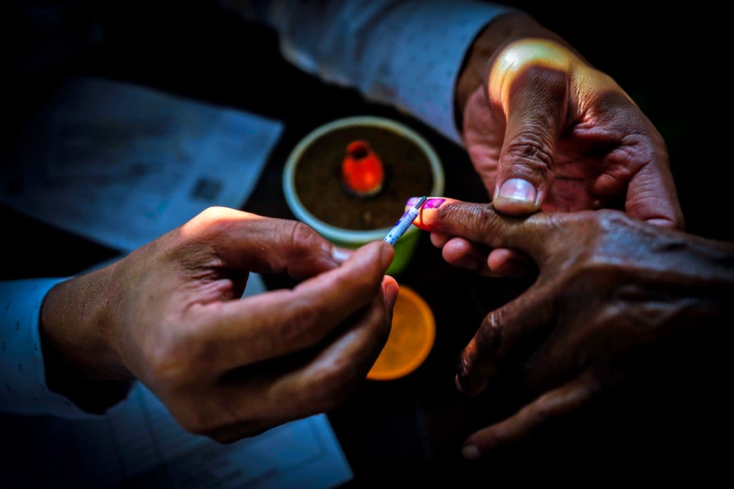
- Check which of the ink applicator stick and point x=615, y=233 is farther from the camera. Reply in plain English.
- The ink applicator stick, it's more distant.
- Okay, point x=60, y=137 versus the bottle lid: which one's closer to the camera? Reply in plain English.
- The bottle lid, it seems.
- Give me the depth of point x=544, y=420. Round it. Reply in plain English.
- I'd estimate 16 centimetres.
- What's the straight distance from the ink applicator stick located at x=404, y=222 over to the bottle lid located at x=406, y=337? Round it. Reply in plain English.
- That's roughly 9 centimetres.
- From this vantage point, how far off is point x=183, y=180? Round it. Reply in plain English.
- Around 31 centimetres.
